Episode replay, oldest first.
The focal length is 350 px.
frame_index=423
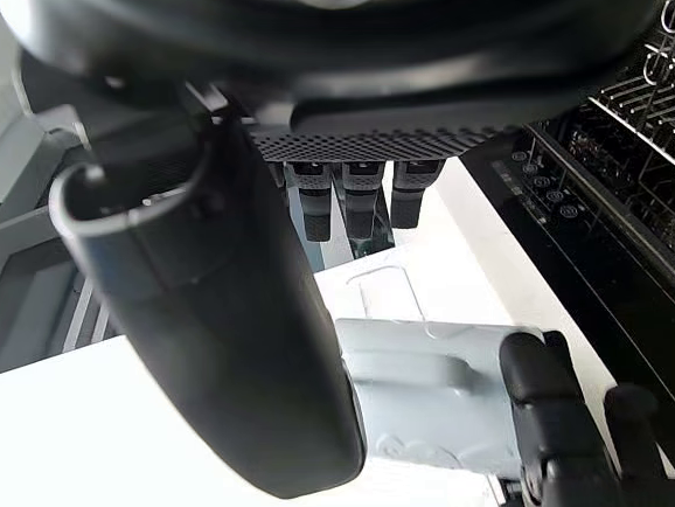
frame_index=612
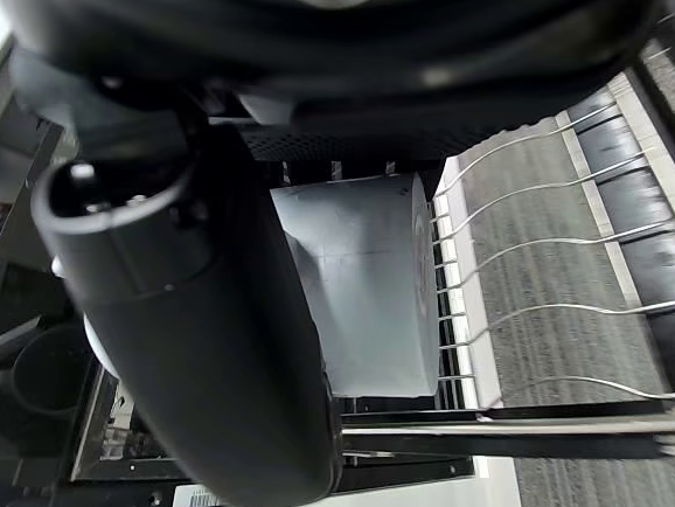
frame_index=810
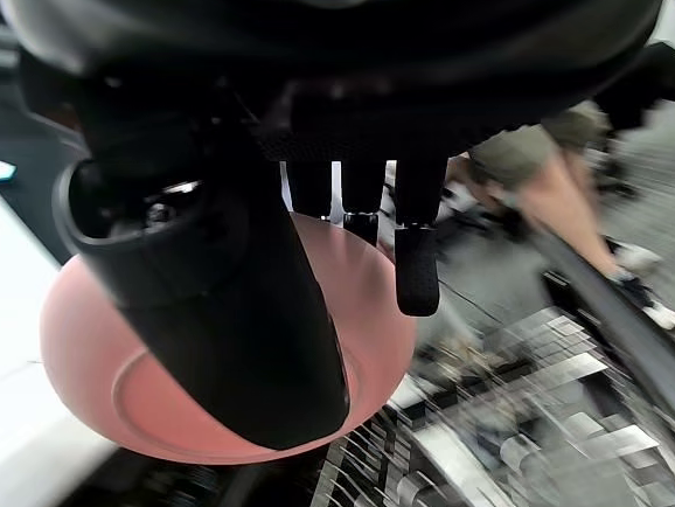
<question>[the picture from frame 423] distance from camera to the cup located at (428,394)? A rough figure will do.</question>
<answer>about 16 centimeters</answer>
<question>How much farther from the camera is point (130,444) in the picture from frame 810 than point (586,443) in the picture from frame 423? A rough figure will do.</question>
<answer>5 centimeters</answer>
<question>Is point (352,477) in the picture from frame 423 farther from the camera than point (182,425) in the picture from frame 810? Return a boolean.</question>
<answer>false</answer>
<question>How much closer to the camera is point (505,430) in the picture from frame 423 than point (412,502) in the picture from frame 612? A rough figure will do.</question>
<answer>25 centimeters</answer>
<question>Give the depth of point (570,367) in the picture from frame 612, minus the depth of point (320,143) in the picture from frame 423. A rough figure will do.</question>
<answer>46 centimeters</answer>
